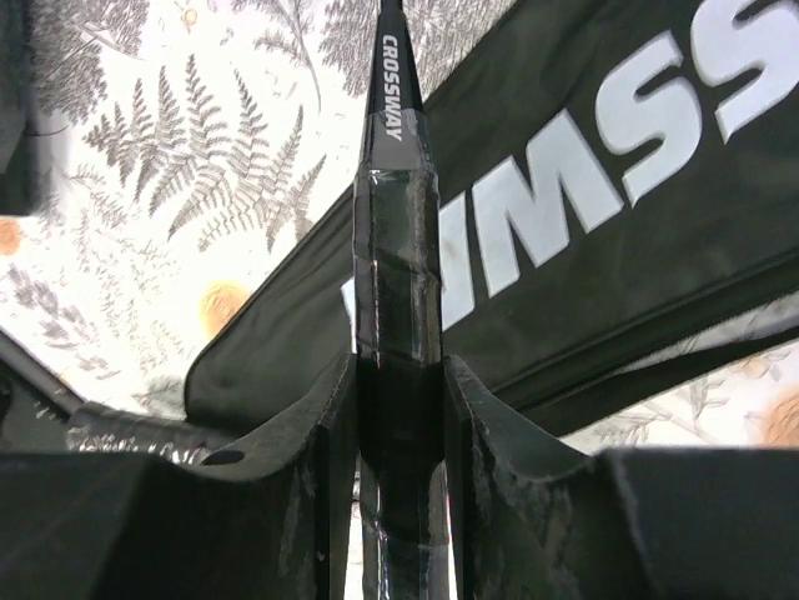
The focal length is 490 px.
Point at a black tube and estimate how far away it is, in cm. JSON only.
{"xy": [395, 236], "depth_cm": 13.0}
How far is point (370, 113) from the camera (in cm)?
13.6
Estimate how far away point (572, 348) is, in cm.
22.0
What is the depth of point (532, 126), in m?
0.21
